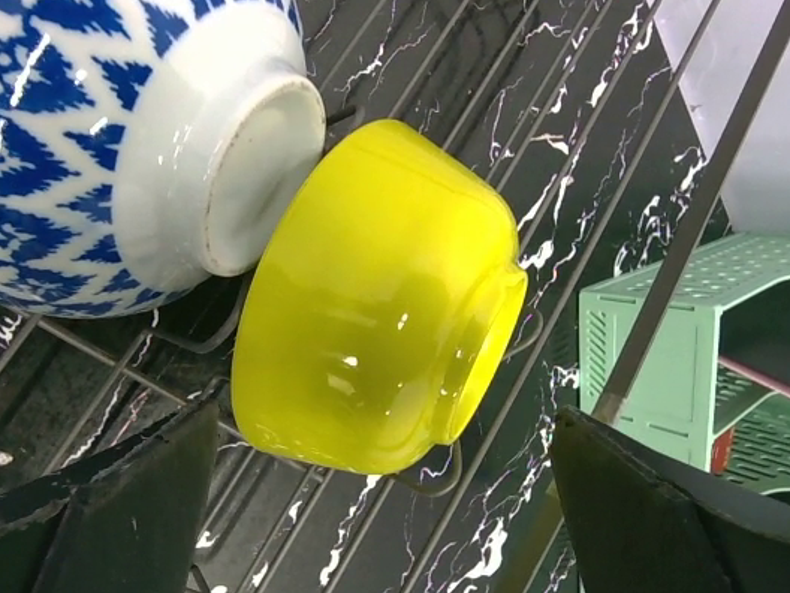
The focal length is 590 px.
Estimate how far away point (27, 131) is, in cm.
9.8
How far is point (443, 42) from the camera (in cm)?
28.3
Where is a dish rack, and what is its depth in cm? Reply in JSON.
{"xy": [132, 349], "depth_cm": 21.5}
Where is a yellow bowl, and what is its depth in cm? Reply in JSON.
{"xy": [388, 289], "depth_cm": 14.3}
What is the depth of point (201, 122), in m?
0.112
